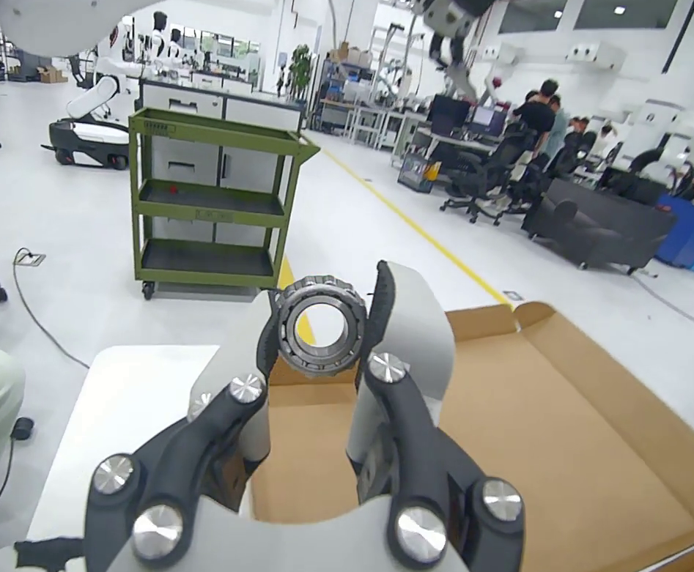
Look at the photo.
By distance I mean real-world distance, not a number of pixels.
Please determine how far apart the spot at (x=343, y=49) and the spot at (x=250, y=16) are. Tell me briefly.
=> About 1.67m, straight-line.
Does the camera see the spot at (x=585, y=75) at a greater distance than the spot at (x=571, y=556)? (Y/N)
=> Y
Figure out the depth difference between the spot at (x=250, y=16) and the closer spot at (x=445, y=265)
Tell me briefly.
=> Looks like 2.94m.
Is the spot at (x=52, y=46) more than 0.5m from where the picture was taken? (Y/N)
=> N
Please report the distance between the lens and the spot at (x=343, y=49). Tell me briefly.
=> It's about 5.45m away.
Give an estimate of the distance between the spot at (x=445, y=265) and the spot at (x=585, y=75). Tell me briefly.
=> Roughly 5.01m.
